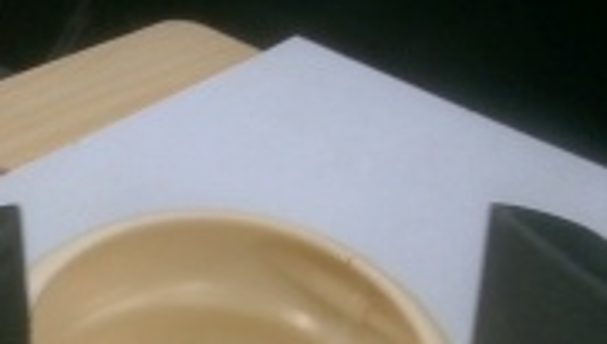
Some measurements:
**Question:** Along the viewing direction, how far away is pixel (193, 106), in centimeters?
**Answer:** Approximately 40.1 cm.

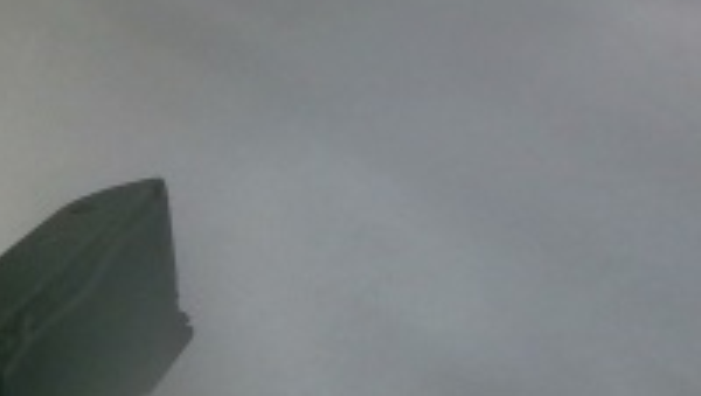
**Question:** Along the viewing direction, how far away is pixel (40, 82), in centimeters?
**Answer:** Approximately 20.2 cm.

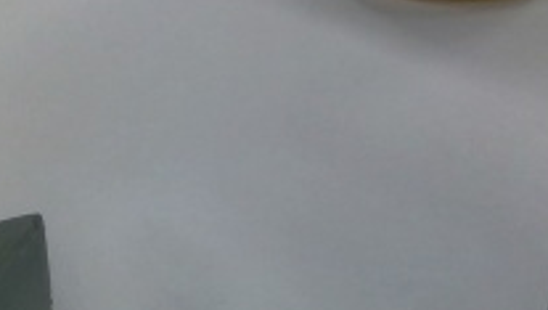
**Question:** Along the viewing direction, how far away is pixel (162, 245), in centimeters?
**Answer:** Approximately 14.8 cm.

